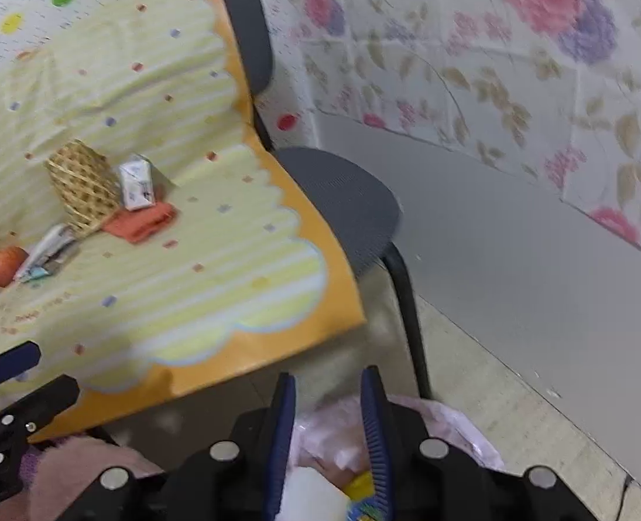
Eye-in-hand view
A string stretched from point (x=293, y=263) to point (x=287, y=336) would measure 2.4 in.
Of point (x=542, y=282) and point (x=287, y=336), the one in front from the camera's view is point (x=287, y=336).
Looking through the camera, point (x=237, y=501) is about 2.4 in away.
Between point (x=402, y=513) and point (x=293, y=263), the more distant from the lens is point (x=293, y=263).
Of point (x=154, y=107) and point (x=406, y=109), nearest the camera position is point (x=154, y=107).
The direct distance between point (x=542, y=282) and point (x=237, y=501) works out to 22.4 in.
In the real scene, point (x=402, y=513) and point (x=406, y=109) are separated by 25.1 in, point to point.
